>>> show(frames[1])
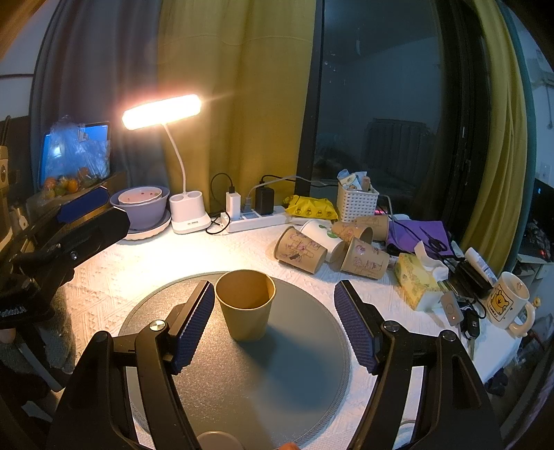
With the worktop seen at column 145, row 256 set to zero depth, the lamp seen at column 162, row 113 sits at -7.0 centimetres.
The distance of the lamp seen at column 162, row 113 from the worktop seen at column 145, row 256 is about 29.0 centimetres.
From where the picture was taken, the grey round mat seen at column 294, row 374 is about 20.8 centimetres away.
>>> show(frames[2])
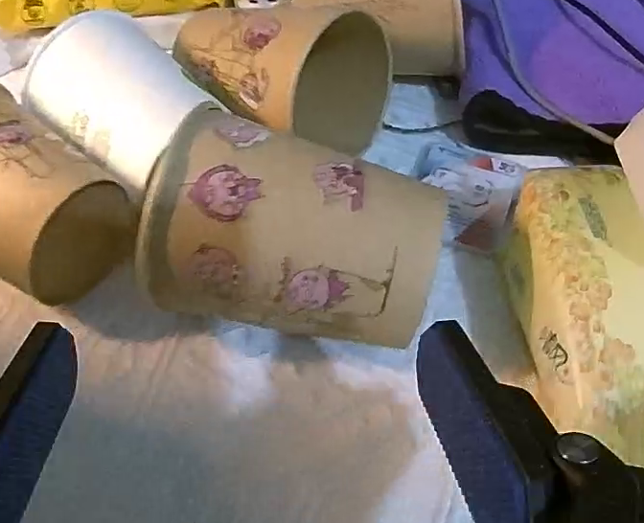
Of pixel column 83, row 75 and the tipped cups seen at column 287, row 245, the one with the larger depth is pixel column 83, row 75.
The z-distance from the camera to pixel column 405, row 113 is 28.0 centimetres.
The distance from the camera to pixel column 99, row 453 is 17.3 centimetres.
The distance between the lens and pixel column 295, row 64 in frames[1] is 39.4 centimetres.
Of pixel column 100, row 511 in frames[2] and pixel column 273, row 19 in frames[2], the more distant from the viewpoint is pixel column 273, row 19 in frames[2].
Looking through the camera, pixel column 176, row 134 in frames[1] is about 44.0 centimetres away.
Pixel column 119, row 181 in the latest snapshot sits 19.4 centimetres from the camera.
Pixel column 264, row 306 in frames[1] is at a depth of 21.2 centimetres.
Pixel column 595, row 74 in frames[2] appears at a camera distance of 25.8 centimetres.
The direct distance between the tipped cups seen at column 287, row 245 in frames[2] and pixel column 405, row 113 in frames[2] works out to 14.6 centimetres.
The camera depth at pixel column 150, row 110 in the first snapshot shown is 29.9 centimetres.
